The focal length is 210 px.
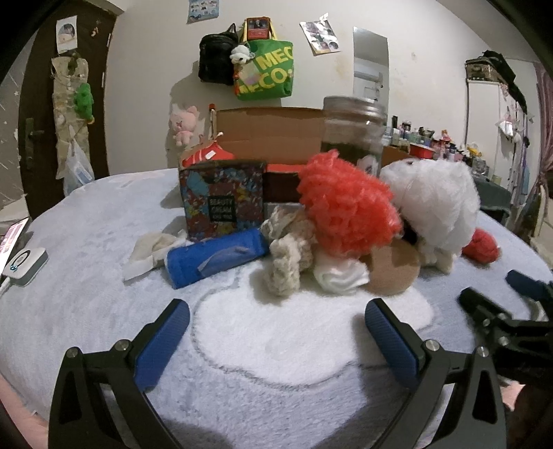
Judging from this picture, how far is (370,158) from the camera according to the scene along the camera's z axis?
149mm

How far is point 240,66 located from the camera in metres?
0.825

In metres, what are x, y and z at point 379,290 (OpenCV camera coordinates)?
(0.066, 0.033, 0.122)

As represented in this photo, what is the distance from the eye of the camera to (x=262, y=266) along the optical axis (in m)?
0.149

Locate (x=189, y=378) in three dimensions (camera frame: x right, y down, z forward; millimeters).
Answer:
(-39, 62, 74)

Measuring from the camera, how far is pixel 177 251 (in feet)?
0.434

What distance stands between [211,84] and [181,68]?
247mm

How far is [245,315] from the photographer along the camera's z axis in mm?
110

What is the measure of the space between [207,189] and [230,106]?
1.227 metres

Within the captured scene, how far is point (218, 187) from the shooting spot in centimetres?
15.2

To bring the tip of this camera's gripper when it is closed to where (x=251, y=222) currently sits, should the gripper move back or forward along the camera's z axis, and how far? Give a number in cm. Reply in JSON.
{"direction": "forward", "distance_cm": 3.5}

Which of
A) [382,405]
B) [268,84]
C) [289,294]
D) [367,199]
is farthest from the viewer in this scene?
[268,84]

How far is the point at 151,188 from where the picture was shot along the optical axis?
0.318 metres

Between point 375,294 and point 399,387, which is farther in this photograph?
point 375,294

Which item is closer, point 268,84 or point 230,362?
point 230,362

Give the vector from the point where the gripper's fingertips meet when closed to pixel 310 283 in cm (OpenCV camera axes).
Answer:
(2.2, -0.7, 0.3)

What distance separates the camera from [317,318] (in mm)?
109

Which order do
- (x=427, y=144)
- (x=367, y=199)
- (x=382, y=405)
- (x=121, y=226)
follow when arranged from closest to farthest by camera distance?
1. (x=382, y=405)
2. (x=367, y=199)
3. (x=121, y=226)
4. (x=427, y=144)

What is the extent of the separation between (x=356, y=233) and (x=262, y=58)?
117.0 centimetres

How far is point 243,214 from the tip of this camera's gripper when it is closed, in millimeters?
68

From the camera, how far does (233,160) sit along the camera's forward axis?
0.561 ft

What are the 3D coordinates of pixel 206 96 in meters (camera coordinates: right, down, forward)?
(-0.430, -0.870, 1.028)

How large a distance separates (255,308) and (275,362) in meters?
0.036

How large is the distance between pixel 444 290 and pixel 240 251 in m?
0.157

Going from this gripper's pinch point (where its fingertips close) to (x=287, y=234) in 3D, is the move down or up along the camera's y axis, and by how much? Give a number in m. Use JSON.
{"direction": "up", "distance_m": 0.038}

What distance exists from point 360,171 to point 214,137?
14.78 inches

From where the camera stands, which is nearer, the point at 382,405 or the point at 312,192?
the point at 382,405
